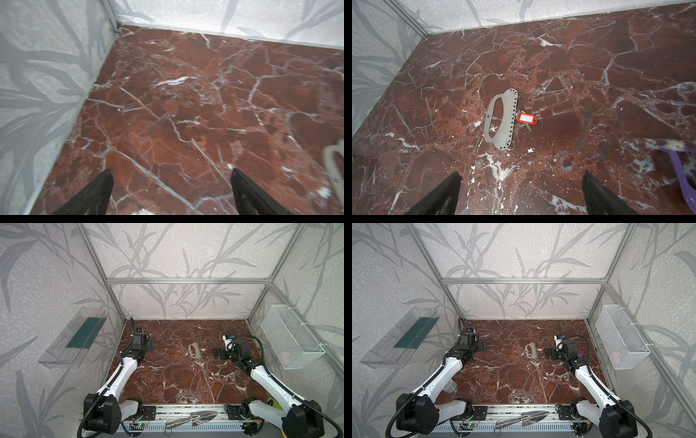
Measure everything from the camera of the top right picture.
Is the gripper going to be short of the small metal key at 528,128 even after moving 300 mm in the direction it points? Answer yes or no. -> no
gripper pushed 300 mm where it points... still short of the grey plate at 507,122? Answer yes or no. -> no
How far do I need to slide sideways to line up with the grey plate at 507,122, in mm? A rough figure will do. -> left by 27 mm
